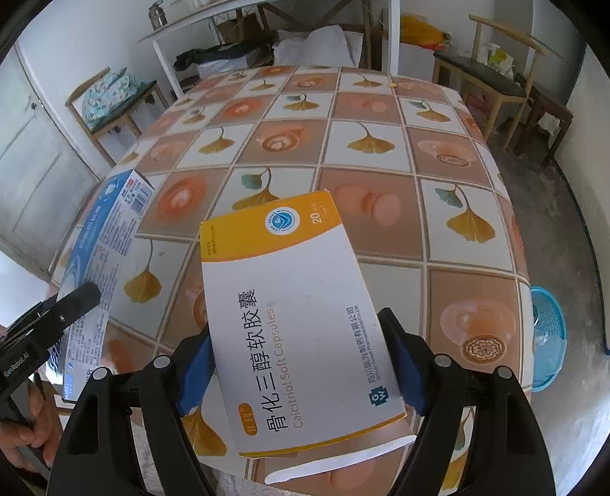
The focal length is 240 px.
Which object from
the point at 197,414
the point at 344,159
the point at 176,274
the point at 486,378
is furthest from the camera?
the point at 344,159

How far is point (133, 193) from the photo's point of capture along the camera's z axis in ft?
0.524

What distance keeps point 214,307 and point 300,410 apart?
0.185ft

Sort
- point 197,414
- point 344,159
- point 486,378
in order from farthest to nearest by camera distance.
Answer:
point 344,159, point 197,414, point 486,378

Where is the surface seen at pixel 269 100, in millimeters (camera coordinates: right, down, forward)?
(-58, -244, 337)

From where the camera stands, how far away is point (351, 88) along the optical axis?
1.087 feet

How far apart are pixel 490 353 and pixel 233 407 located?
17.1cm

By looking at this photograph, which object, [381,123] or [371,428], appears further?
[381,123]

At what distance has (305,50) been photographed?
100.4 centimetres

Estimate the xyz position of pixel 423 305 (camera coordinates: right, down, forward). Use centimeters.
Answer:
(8.4, 4.0, 15.0)

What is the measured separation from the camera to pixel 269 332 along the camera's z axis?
91mm

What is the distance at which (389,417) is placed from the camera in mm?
71

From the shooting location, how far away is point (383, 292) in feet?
0.524

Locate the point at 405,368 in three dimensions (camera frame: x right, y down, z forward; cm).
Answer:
(3.8, 4.5, 7.6)

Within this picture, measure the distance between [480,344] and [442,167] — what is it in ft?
0.594

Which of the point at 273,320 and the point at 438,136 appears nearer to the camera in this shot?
the point at 273,320

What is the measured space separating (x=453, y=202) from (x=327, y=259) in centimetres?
16.4

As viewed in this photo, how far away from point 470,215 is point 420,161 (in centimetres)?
8.1

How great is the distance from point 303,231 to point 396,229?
0.105 meters

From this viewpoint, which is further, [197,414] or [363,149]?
[363,149]

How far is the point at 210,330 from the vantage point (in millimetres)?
92

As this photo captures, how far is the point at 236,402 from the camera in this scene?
7.7 cm

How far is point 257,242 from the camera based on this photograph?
11.1 cm
